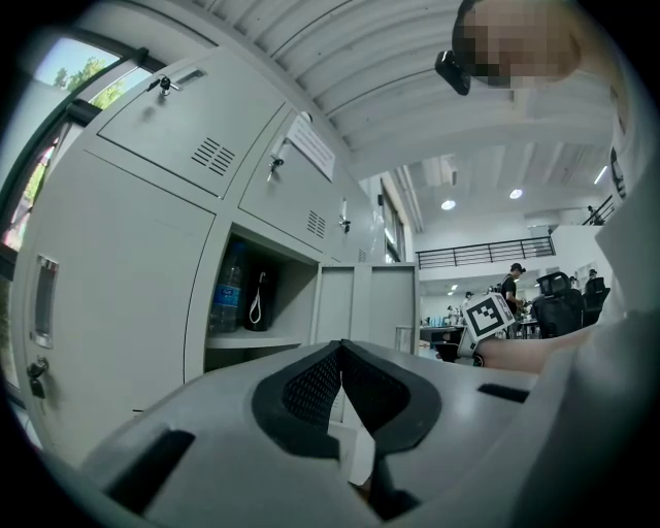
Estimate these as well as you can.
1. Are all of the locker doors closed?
No, one of the lower locker doors is open.
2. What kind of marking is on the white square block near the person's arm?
It has a black and white square marker pattern, like a blocky code.
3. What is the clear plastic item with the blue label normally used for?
It is normally used for holding water or another drink.
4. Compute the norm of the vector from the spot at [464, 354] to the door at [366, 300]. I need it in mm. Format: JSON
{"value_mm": 231}
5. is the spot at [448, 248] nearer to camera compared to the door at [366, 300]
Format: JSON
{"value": false}
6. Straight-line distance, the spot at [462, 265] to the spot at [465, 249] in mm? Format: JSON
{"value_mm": 655}
